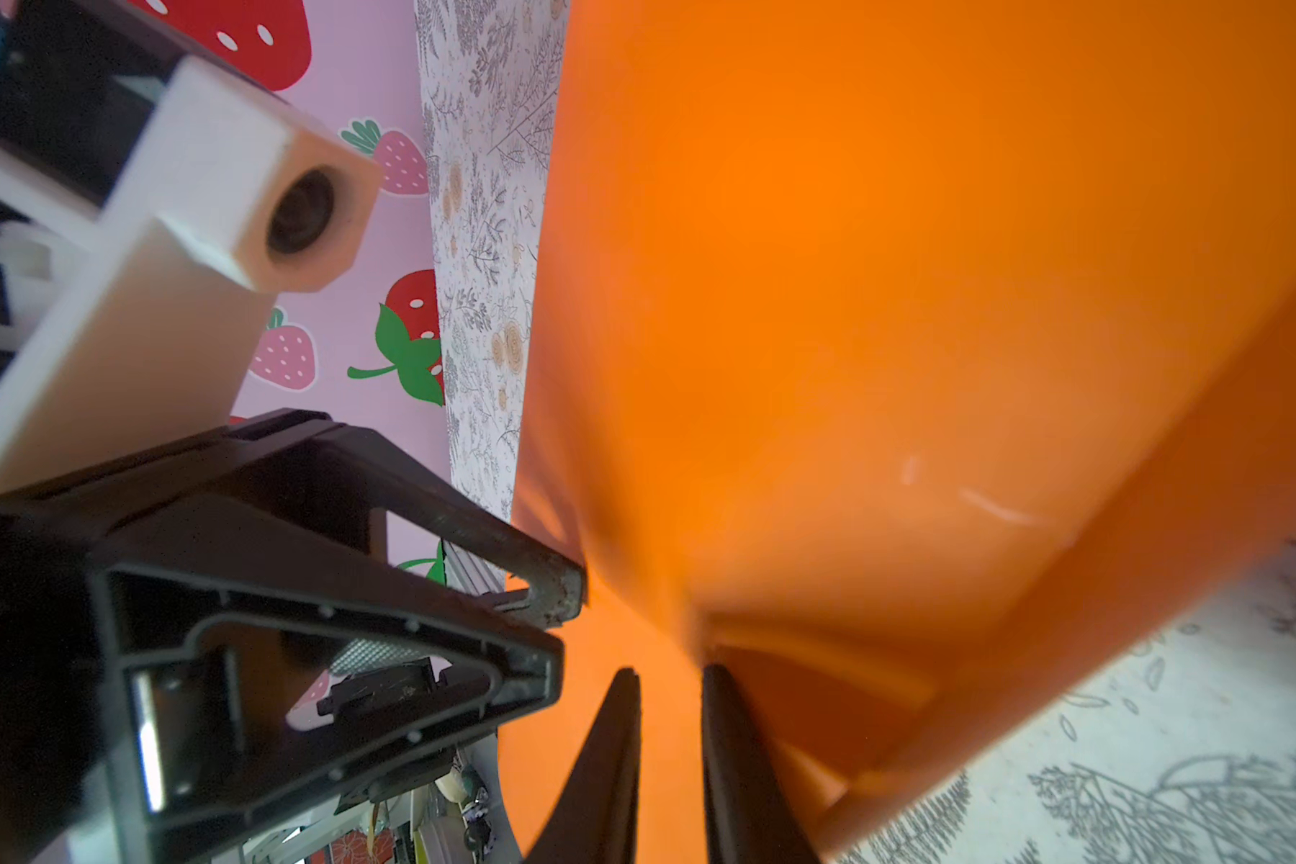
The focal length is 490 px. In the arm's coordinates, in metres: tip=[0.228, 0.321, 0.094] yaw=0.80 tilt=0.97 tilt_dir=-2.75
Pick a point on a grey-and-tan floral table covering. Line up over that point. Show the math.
Grey-and-tan floral table covering: pixel (1200, 757)
Going straight down, the gripper lands at: (726, 666)
Offset right in the picture: about 0.064 m
Offset up in the picture: about -0.013 m
Picture right, in the arm's axes = (cos(yaw), sin(yaw)) = (cos(0.80), sin(0.80)) = (0.697, 0.717)
Picture up, in the arm's axes = (-sin(yaw), cos(yaw)) = (-0.717, 0.697)
Move = offset right * picture right + offset up * picture up = 0.064 * (0.697, 0.717) + (-0.013) * (-0.717, 0.697) = (0.054, 0.037) m
New position = tip + move = (0.228, 0.321) + (0.054, 0.037) = (0.282, 0.358) m
Length of the move = sqrt(0.054^2 + 0.037^2) = 0.065 m
Already lined up (within 0.02 m)? 0.065 >= 0.02, so no
